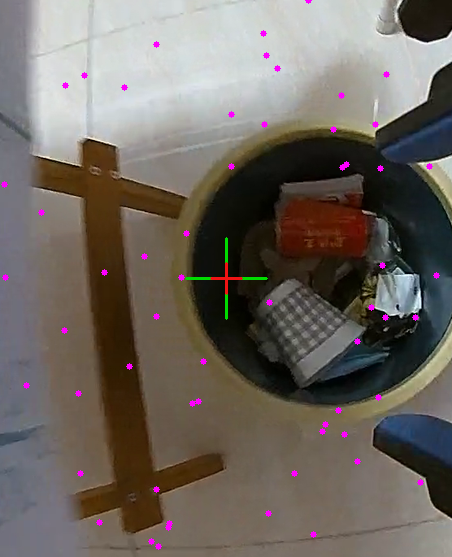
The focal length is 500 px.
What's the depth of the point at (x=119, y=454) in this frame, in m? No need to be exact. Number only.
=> 0.47
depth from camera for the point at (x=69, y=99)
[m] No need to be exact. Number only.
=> 0.74
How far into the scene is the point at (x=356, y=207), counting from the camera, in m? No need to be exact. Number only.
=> 0.51
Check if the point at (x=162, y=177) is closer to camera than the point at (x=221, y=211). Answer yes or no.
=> no
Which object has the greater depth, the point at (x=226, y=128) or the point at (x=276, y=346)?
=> point at (x=226, y=128)
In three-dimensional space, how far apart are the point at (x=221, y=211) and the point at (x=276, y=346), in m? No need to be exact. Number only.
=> 0.16
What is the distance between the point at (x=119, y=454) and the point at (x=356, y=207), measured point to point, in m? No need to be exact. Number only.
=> 0.35
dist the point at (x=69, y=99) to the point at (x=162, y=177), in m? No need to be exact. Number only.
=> 0.22
